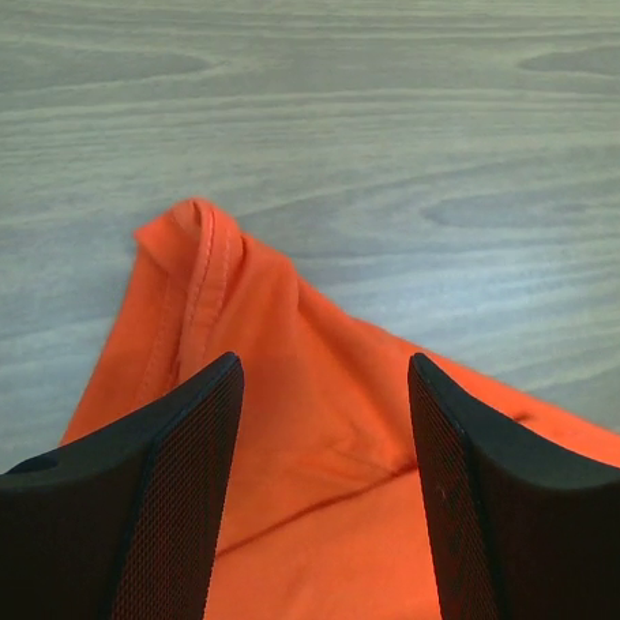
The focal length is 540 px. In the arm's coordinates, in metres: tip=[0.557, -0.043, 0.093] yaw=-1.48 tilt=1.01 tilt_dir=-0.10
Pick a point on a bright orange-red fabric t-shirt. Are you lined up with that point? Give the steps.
Bright orange-red fabric t-shirt: at (323, 538)
Spot straight below the gripper: (286, 357)
Error right in the picture ~ 0.016 m
Error up in the picture ~ -0.073 m
Picture right, in the arm's axes = (cos(yaw), sin(yaw)) = (cos(-1.48), sin(-1.48)) = (0.091, -0.996)
Picture up, in the arm's axes = (-sin(yaw), cos(yaw)) = (0.996, 0.091)
Move = error right * picture right + error up * picture up = 0.016 * (0.091, -0.996) + (-0.073) * (0.996, 0.091) = (-0.071, -0.023) m
Target = tip + move = (0.557, -0.043) + (-0.071, -0.023) = (0.486, -0.066) m
Length of the move = sqrt((-0.071)**2 + (-0.023)**2) = 0.075 m
Lined up (within 0.02 m)? 0.075 >= 0.02, so no
